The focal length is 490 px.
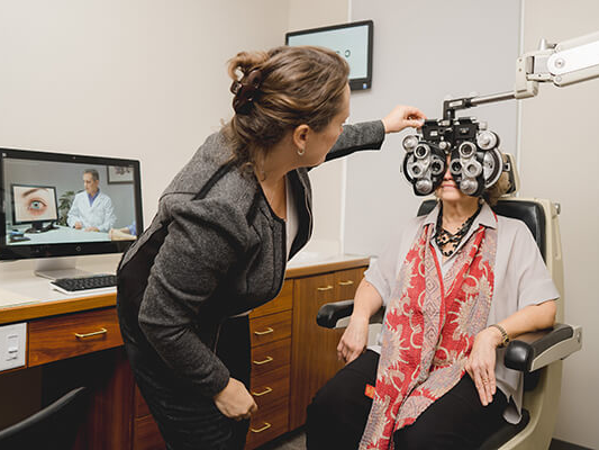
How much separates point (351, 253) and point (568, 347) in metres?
1.50

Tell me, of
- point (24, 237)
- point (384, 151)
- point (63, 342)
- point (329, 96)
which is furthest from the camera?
point (384, 151)

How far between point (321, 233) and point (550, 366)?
5.23 feet

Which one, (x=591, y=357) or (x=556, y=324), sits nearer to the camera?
(x=556, y=324)

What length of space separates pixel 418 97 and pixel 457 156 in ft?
3.69

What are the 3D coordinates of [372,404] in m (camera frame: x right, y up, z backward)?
(0.21, -0.52, -1.40)

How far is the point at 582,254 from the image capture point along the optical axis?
206cm

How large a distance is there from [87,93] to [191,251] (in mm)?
1510

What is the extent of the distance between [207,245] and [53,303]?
30.4 inches

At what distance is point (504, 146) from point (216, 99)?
1.46 meters

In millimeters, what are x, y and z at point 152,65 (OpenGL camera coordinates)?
(-674, 728, -2241)

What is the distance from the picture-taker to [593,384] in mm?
2044

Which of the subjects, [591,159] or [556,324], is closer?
[556,324]

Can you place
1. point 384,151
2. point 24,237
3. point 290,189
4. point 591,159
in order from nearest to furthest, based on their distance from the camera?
1. point 290,189
2. point 24,237
3. point 591,159
4. point 384,151

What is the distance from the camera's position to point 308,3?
116 inches

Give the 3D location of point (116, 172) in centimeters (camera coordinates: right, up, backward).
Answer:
(-70, 20, -187)

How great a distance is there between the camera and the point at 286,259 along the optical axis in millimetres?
989

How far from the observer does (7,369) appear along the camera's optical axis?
1.25 metres

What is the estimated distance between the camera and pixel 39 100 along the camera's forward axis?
1.85 meters

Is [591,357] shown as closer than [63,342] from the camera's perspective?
No

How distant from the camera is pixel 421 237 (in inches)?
63.7

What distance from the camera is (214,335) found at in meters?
0.96

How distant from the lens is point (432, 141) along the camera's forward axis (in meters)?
1.55
